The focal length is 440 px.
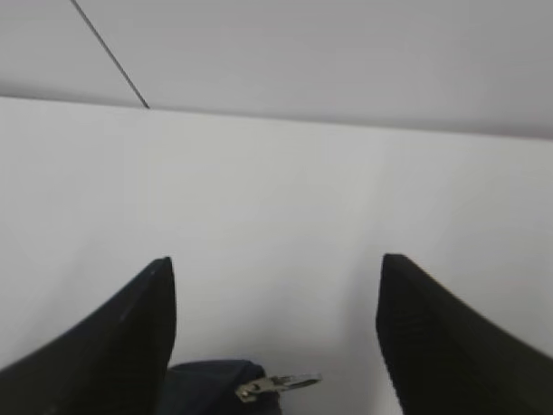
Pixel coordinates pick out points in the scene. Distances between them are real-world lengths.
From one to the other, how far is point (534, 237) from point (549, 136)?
11.6 cm

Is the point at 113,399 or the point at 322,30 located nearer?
the point at 113,399

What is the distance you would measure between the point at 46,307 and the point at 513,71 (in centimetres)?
42.2

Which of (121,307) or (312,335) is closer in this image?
(121,307)

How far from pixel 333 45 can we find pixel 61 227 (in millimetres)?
306

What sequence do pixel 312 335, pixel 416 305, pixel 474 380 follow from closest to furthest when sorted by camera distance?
pixel 474 380 < pixel 416 305 < pixel 312 335

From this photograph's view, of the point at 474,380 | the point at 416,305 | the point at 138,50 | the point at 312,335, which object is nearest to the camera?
the point at 474,380

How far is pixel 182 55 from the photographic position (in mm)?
425

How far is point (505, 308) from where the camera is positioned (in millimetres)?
280

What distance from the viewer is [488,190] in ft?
1.08

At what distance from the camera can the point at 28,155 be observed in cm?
51.5

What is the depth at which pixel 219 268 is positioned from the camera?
356mm

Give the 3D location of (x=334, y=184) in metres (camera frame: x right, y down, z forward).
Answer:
(0.048, -0.019, 0.367)

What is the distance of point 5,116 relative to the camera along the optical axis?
1.890 ft

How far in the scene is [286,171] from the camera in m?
0.39

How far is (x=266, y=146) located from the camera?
1.353ft

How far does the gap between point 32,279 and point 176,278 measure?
0.484 feet

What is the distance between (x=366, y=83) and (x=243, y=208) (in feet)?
0.50

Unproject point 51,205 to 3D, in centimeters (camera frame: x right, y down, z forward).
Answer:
(-22.9, -0.2, 45.6)

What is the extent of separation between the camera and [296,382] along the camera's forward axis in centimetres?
29.3

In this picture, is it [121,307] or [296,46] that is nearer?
[121,307]

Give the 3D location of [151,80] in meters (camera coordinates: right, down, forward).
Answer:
(-0.133, -0.135, 0.472)
